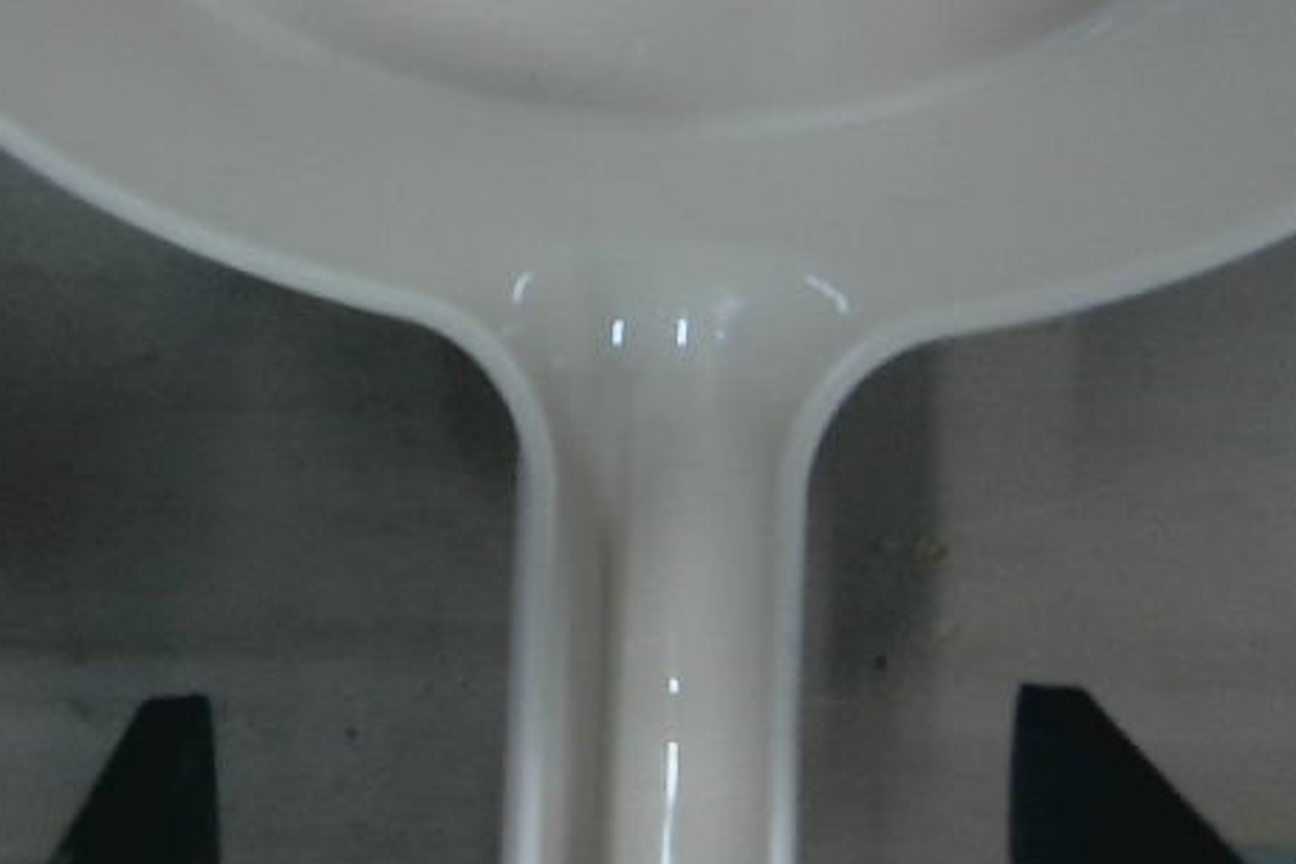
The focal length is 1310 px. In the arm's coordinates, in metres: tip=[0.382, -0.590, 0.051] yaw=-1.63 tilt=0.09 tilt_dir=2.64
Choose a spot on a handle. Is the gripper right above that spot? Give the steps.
Handle: pixel (687, 388)
Spot straight below the gripper: (606, 731)
Gap right in the picture ≈ 0.008 m
Gap up in the picture ≈ 0.047 m
Picture right, in the arm's axes = (cos(yaw), sin(yaw)) = (cos(-1.63), sin(-1.63)) = (-0.059, -0.998)
Picture up, in the arm's axes = (-sin(yaw), cos(yaw)) = (0.998, -0.059)
Move = gap right × picture right + gap up × picture up = 0.008 × (-0.059, -0.998) + 0.047 × (0.998, -0.059) = (0.046, -0.011) m
Goal = tip + move = (0.382, -0.590) + (0.046, -0.011) = (0.428, -0.601) m
Length of the move = √(0.046² + (-0.011)²) = 0.047 m
Lined up (within 0.02 m)? 0.047 ≥ 0.02, so no
